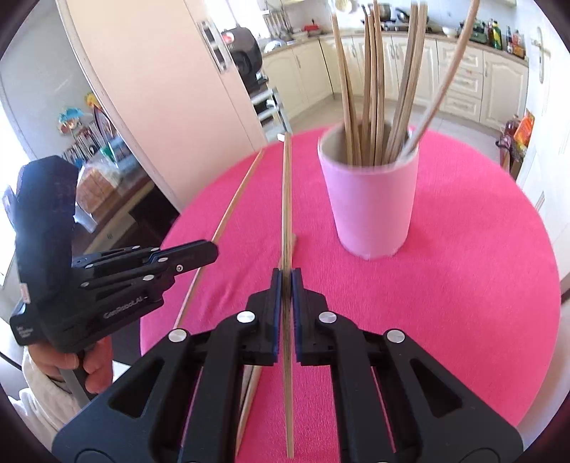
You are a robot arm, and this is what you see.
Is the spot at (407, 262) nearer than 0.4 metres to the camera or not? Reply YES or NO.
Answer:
YES
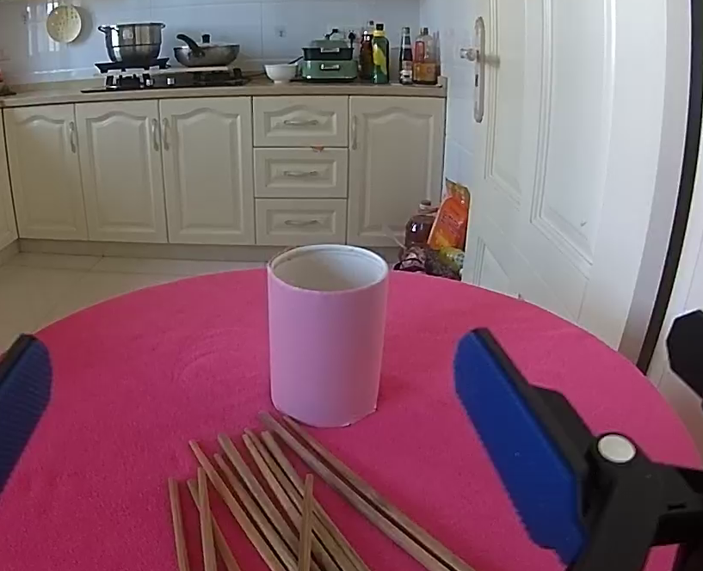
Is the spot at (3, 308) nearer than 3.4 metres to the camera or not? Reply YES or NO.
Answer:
YES
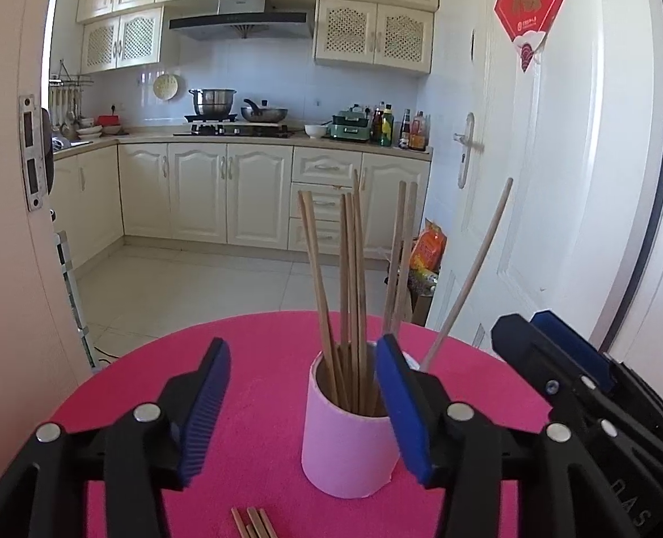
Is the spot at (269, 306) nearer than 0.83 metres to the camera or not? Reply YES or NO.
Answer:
NO
